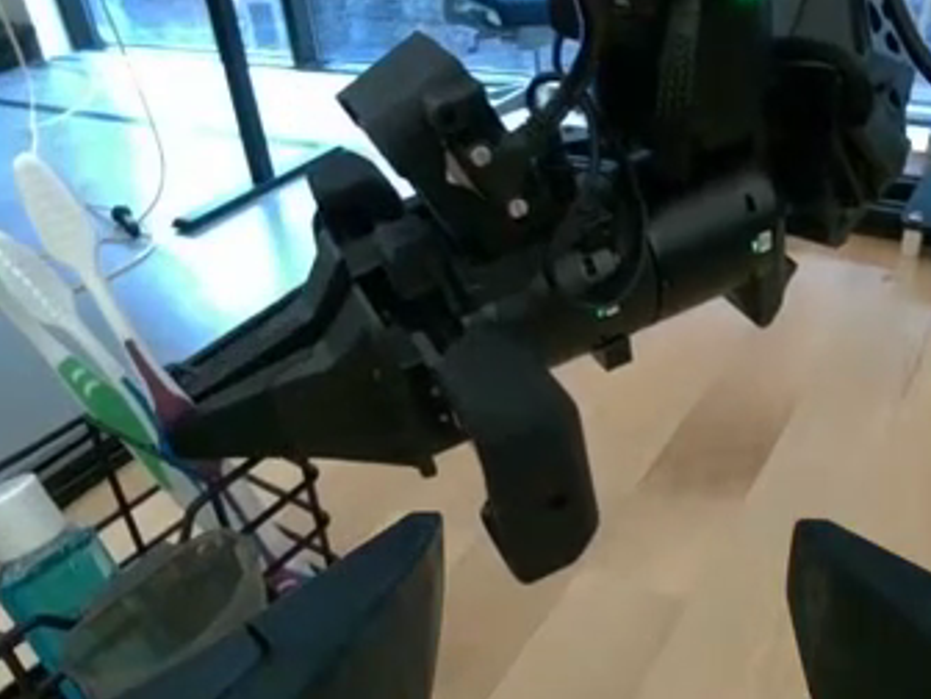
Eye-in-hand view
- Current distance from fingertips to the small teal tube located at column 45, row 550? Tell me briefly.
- Looks like 261 mm.
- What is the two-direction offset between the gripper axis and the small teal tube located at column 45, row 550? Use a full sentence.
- It's 175 mm left and 96 mm down in the gripper's frame.
